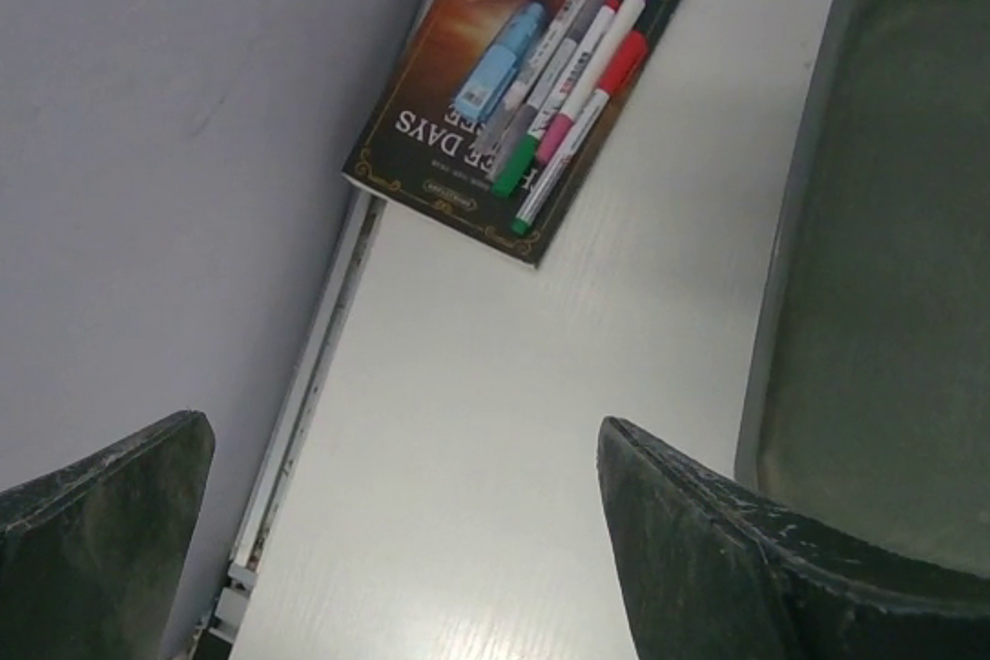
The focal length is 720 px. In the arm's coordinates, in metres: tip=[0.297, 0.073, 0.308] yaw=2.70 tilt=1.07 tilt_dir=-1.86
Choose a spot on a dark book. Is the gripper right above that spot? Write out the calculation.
Dark book: pixel (422, 154)
Going straight down, the gripper lands at: (573, 457)
Error right in the image ≈ -0.091 m
Error up in the image ≈ 0.197 m
Image right, in the arm's axes = (cos(yaw), sin(yaw)) = (cos(2.70), sin(2.70)) = (-0.904, 0.427)
Image up, in the arm's axes = (-sin(yaw), cos(yaw)) = (-0.427, -0.904)
Move = error right * image right + error up * image up = -0.091 * (-0.904, 0.427) + 0.197 * (-0.427, -0.904) = (-0.002, -0.217) m
New position = tip + move = (0.297, 0.073) + (-0.002, -0.217) = (0.295, -0.144) m
Length of the move = sqrt((-0.002)^2 + (-0.217)^2) = 0.217 m
Lined up (within 0.02 m)? 0.217 >= 0.02, so no
